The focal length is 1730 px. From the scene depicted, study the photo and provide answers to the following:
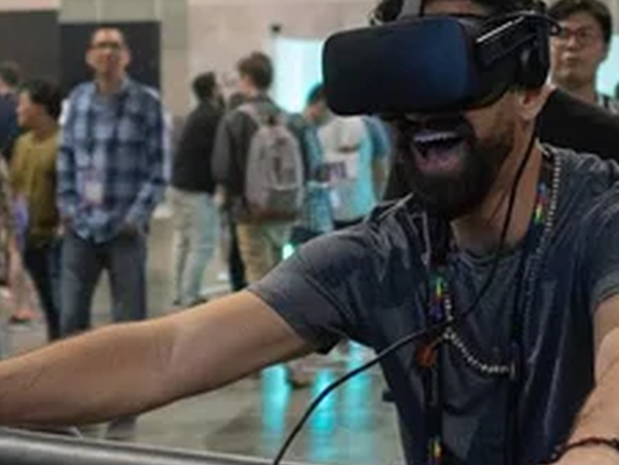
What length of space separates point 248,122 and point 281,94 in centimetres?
286

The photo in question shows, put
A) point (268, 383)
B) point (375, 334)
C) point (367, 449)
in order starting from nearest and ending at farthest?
point (375, 334) < point (367, 449) < point (268, 383)

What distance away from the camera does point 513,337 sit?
1.91 m

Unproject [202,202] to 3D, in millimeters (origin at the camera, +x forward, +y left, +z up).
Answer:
(10754, 654, 186)

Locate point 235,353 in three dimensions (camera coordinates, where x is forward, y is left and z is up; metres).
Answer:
(2.03, 0.09, -0.14)

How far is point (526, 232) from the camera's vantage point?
195cm

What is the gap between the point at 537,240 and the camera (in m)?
1.94

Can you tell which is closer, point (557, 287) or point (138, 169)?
point (557, 287)

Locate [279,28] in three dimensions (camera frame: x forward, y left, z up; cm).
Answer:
(1133, 19, 132)

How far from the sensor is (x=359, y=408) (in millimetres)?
7940

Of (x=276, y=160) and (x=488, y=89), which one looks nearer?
(x=488, y=89)

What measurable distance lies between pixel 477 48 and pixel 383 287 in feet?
1.36

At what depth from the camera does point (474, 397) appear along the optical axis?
192 centimetres

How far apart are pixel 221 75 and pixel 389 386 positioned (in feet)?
32.1

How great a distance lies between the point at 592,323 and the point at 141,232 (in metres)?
5.84

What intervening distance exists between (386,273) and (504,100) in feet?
1.01

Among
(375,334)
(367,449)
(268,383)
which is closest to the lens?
(375,334)

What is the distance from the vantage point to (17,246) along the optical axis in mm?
9474

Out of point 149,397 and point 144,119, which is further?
point 144,119

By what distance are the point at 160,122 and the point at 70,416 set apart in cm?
600

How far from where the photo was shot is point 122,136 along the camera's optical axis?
765 centimetres

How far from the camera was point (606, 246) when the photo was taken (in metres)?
1.92

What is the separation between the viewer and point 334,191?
992cm
